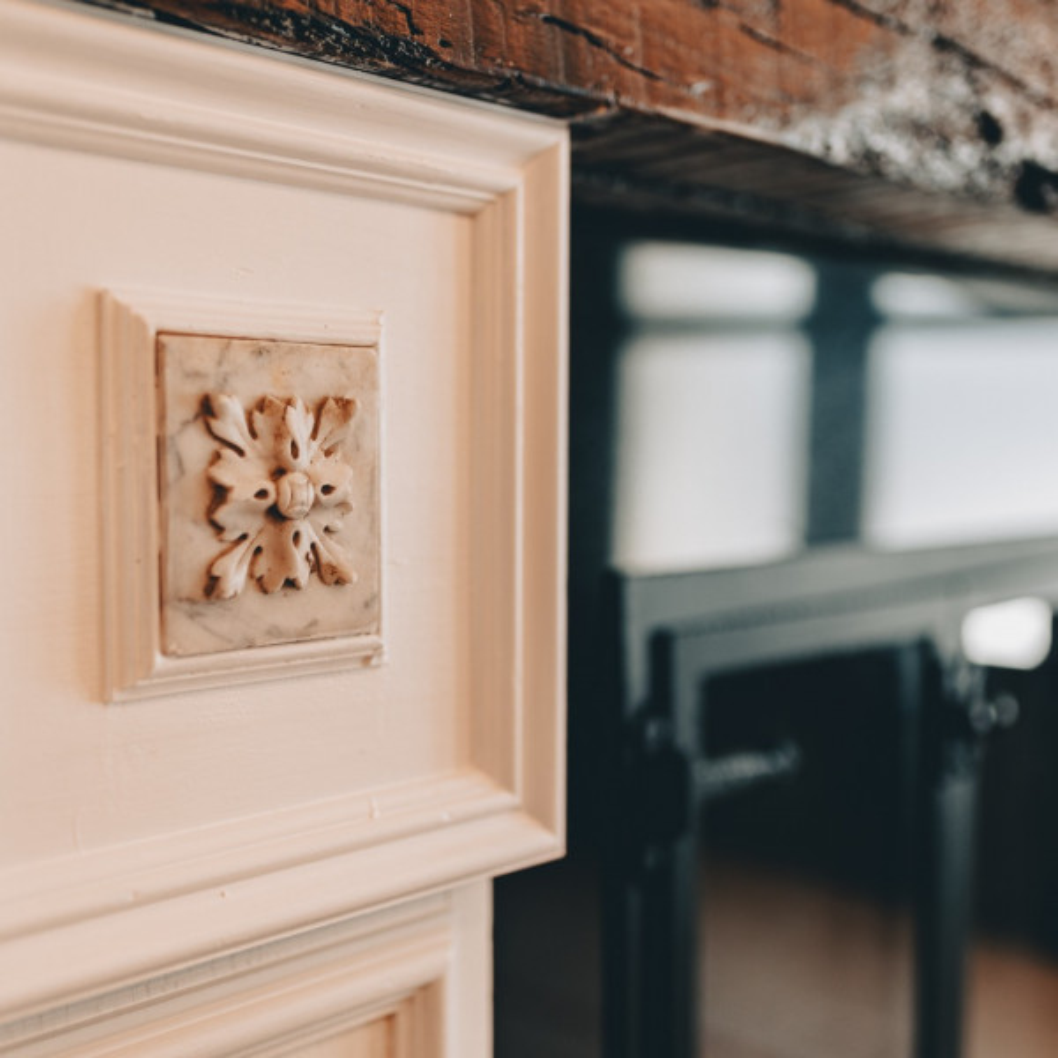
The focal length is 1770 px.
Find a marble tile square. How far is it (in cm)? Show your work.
Location: (267, 492)
Edge pixels: (267, 341), (270, 644)
Apparent span = sqrt((270 - 267)**2 + (644 - 341)**2) = 303 px
True span ~ 9.7 cm
Distance from the camera = focal length * true span / apparent span = 1770 * 9.7 / 303 = 56.7 cm
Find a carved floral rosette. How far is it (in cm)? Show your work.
Location: (279, 492)
Edge pixels: (272, 591), (283, 397)
Apparent span = sqrt((283 - 272)**2 + (591 - 397)**2) = 194 px
True span ~ 6.2 cm
Distance from the camera = focal length * true span / apparent span = 1770 * 6.2 / 194 = 56.6 cm
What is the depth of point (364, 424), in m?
0.594
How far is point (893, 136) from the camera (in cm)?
71.1
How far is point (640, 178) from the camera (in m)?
0.731
